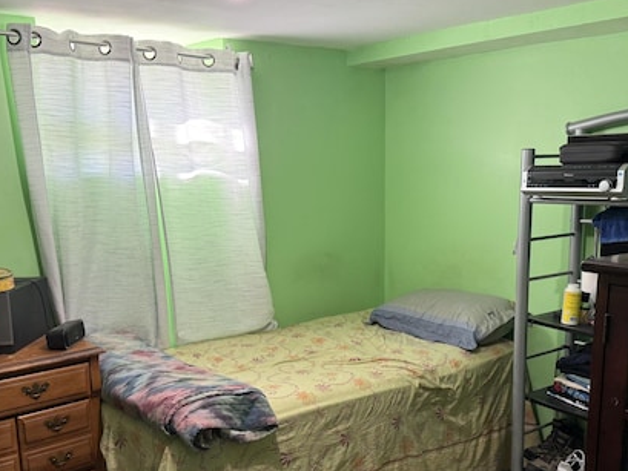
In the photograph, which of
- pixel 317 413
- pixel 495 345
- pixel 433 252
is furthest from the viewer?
pixel 433 252

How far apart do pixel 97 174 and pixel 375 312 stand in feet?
5.26

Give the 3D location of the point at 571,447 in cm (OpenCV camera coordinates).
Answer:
(118, 97, 294)

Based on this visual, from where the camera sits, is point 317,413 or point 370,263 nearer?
point 317,413

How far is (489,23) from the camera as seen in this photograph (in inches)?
122

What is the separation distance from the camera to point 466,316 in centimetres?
314

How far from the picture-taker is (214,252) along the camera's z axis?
130 inches

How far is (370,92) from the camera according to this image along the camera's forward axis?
3.98m

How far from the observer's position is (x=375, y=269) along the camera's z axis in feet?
13.5

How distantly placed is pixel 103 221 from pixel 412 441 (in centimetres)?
168

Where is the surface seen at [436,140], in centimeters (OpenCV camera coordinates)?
(69, -53, 375)

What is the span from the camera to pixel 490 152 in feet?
11.4

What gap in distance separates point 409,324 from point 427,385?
1.95 ft

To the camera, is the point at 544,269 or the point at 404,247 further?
the point at 404,247

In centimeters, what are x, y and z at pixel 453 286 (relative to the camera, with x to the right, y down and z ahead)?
(79, 29, 372)

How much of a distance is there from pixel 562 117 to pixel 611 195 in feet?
2.76

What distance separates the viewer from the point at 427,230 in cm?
385

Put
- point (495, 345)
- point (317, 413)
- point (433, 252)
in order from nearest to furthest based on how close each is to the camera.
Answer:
point (317, 413)
point (495, 345)
point (433, 252)

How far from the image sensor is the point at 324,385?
2.57 m

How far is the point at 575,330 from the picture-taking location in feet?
8.82

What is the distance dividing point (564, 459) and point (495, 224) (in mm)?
1233

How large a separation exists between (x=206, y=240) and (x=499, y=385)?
1.61m

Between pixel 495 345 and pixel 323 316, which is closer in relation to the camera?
pixel 495 345
